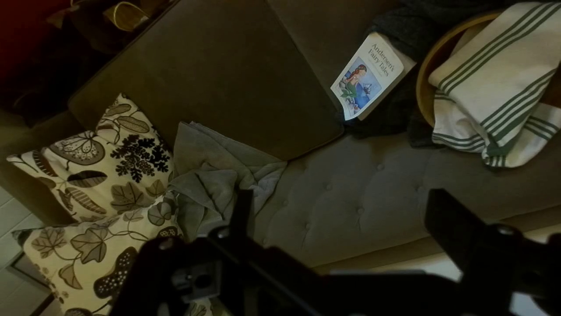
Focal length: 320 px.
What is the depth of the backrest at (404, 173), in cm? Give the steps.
Real size ~ 28.5 cm
Edges: (395, 135), (420, 238)
Size in pixels = sqrt((420 - 395)**2 + (238 - 135)**2) = 106 px
Depth = focal length * real size / size in pixels = 320 * 28.5 / 106 = 86.0 cm
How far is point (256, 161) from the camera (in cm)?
106.7
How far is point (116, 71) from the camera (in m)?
1.00
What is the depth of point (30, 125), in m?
1.12
